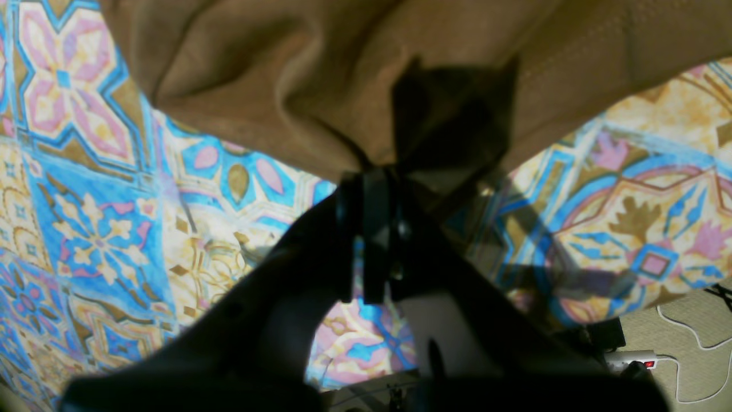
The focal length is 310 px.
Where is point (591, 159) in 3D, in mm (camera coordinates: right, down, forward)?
(81, -18, 115)

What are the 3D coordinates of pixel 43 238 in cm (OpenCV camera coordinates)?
(-20.9, 1.9, 19.4)

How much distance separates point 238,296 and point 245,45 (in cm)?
9.2

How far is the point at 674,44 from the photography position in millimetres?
90

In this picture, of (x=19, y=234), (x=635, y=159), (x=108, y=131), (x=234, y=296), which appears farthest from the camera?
(x=19, y=234)

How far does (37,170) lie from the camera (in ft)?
0.559

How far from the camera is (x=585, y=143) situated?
0.113 meters

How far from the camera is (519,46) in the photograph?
98 millimetres

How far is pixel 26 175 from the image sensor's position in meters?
0.174

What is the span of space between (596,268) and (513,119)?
0.250 feet

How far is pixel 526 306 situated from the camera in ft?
0.474

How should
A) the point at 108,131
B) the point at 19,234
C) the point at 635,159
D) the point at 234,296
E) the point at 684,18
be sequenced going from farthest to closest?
the point at 19,234 > the point at 108,131 > the point at 635,159 > the point at 684,18 > the point at 234,296

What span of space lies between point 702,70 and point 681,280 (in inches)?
3.19

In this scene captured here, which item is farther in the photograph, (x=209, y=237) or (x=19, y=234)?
(x=19, y=234)

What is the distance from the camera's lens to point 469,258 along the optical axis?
14.0 centimetres

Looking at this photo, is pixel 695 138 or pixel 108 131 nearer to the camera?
pixel 695 138

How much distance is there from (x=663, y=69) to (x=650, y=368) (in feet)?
4.371

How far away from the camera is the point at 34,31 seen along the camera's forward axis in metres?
0.134

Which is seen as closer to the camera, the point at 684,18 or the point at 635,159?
the point at 684,18

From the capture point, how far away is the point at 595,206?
4.77 inches

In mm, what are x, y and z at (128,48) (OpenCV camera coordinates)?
(-96, -63, 121)

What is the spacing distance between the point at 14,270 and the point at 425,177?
29.6 centimetres

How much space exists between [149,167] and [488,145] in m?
0.157
